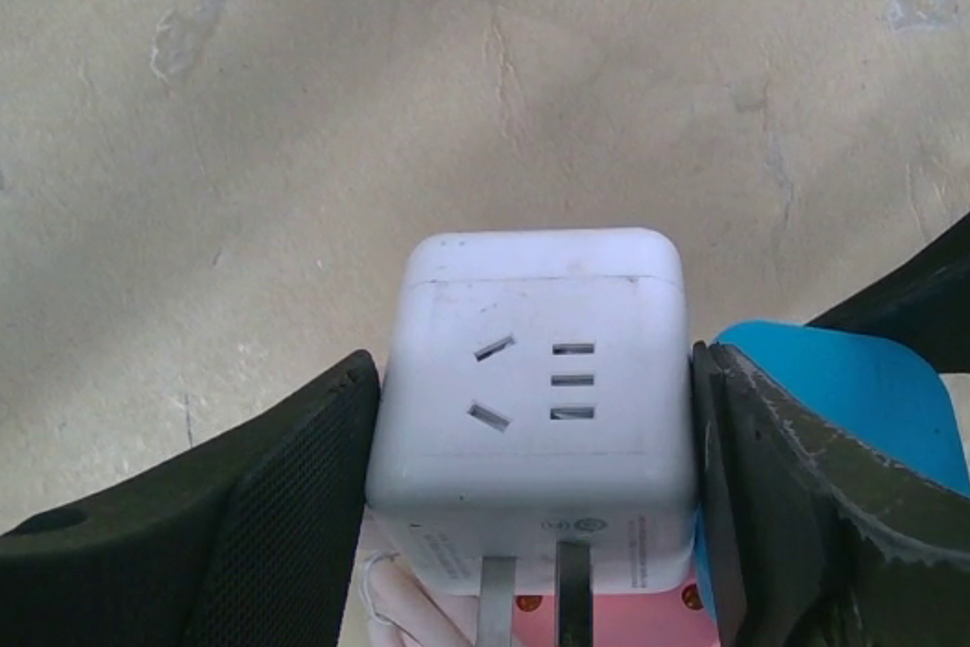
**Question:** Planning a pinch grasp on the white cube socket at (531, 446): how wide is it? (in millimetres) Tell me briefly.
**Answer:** Something like 54 mm.

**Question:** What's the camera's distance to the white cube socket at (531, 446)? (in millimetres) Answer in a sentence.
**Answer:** Its depth is about 130 mm.

